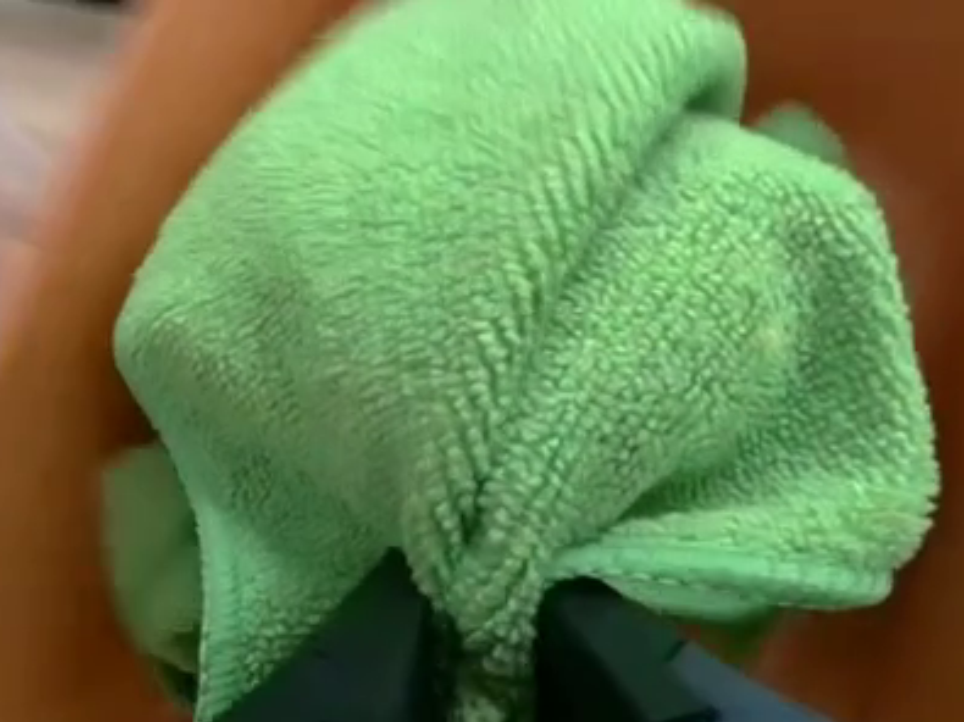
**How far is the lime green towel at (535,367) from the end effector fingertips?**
About 3 centimeters

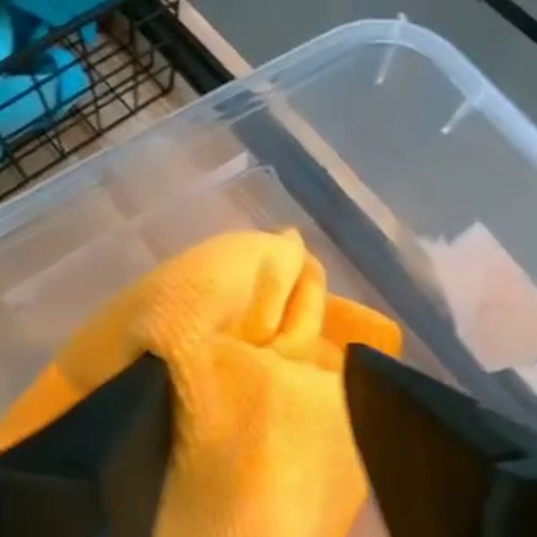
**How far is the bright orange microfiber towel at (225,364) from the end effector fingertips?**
About 1 centimeter

